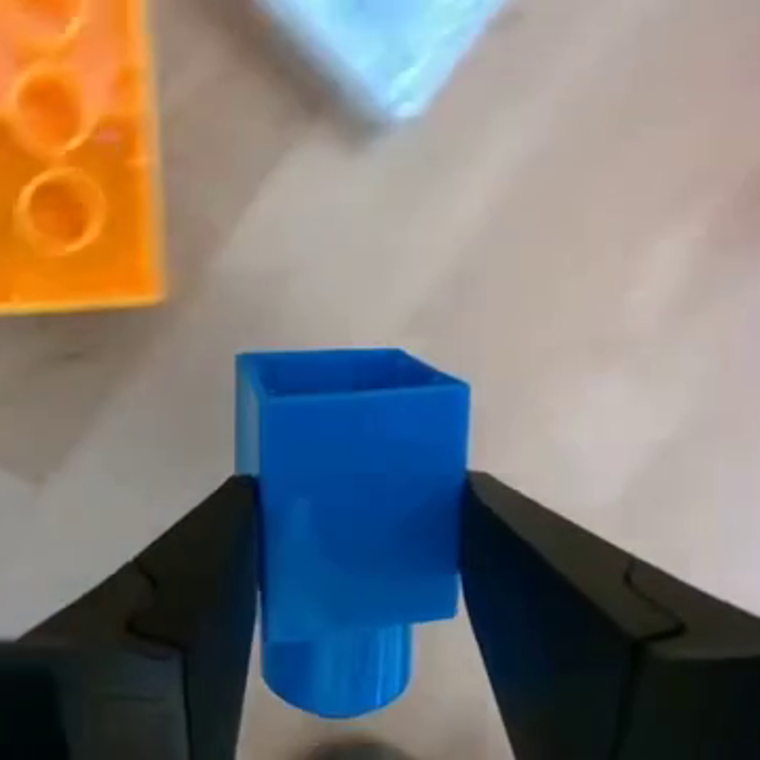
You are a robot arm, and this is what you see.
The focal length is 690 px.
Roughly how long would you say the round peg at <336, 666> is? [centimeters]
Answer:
close to 2.2 cm
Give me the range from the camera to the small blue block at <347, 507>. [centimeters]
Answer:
Roughly 9.2 cm from the viewpoint.
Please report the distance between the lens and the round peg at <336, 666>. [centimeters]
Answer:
It's roughly 9.9 cm from the lens.
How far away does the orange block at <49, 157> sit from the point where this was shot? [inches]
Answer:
Looks like 4.2 in.
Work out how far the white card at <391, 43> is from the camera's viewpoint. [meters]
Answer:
About 0.123 m.
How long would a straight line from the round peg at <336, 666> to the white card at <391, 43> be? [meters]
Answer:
Roughly 0.106 m.
